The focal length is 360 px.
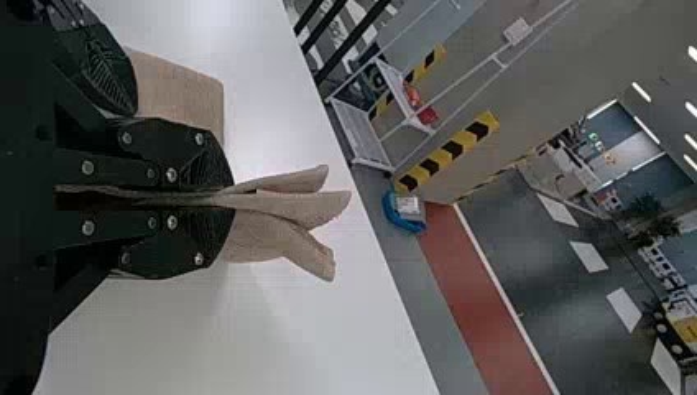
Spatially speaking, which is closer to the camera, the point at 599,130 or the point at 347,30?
the point at 347,30

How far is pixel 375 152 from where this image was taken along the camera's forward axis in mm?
2463

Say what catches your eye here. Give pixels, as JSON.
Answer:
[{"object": "towel", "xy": [288, 204]}]

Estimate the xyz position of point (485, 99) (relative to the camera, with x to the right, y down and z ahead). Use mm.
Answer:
(786, -575, 2122)

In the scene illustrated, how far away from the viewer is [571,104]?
7.334ft

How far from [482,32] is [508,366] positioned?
210.4 centimetres

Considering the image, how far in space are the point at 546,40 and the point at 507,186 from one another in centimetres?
330.3

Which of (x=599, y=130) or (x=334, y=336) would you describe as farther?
(x=599, y=130)

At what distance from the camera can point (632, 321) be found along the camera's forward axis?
562.1cm

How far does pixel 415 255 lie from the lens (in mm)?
2212

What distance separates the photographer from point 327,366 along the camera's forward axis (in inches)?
14.20

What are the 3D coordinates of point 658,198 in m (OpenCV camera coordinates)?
(8.230, 0.062, 9.556)

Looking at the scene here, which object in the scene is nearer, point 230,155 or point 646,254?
point 230,155

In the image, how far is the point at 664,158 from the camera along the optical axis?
9.04 metres

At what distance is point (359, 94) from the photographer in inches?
114.93

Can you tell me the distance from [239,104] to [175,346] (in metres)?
0.34

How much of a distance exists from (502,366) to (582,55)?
1.83 metres

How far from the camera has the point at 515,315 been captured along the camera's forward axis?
9.011 ft
